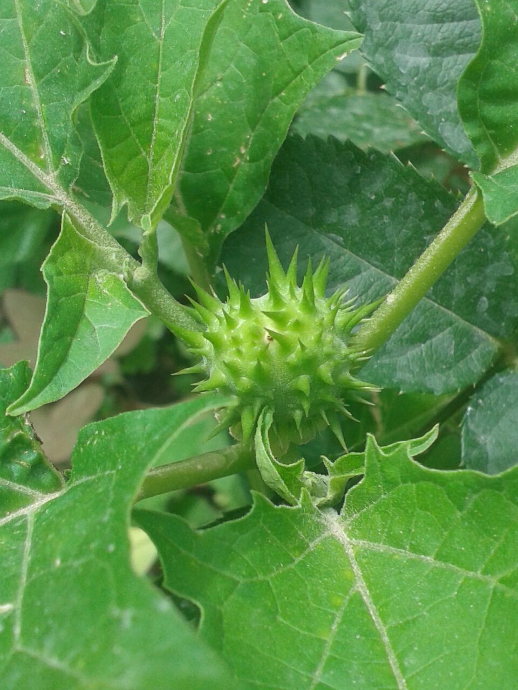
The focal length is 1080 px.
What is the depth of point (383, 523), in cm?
18.6
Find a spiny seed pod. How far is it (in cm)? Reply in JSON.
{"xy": [280, 354], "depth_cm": 18.9}
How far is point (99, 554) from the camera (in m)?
0.160
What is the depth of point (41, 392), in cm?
18.0
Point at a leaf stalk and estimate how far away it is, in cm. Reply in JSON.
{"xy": [423, 273], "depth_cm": 20.9}
